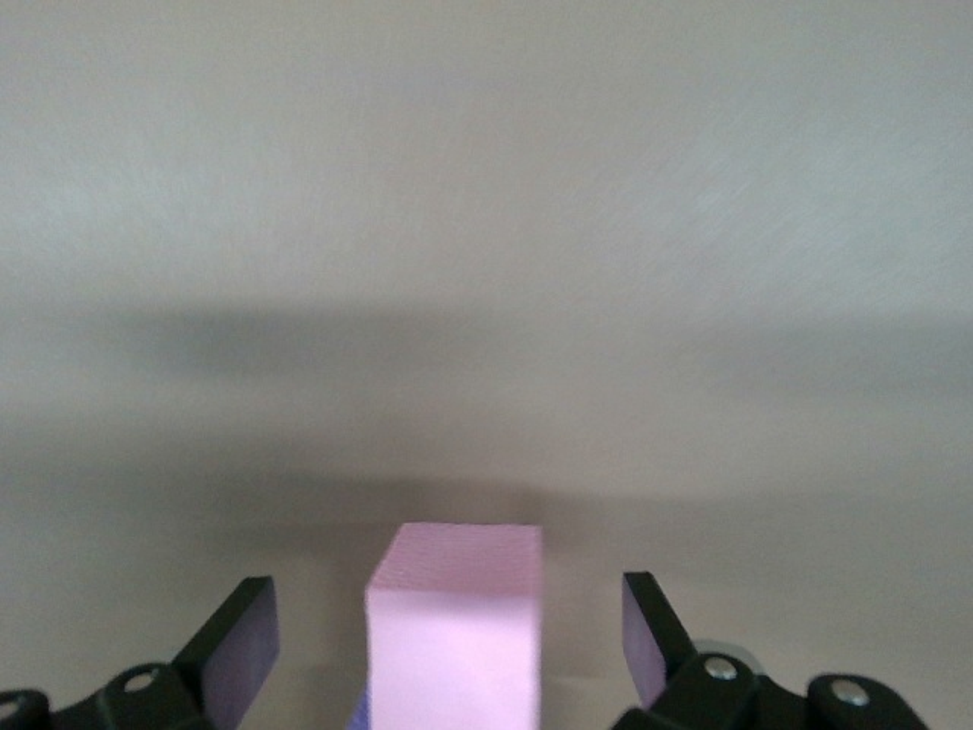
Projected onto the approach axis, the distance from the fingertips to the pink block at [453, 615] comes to 0.6 in.
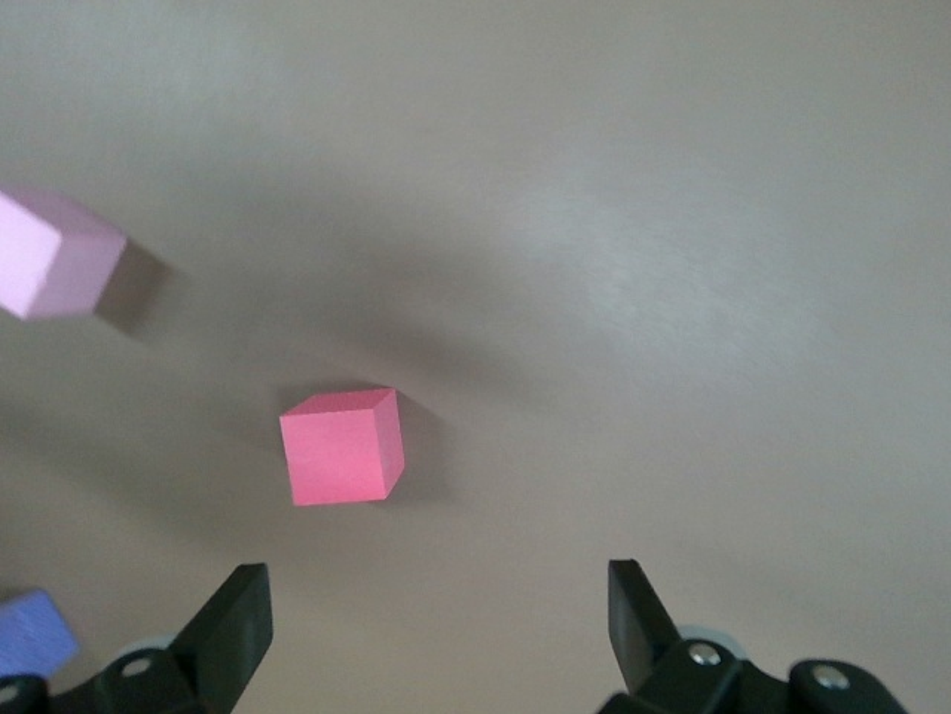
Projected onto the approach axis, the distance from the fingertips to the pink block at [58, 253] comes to 7.9 in.
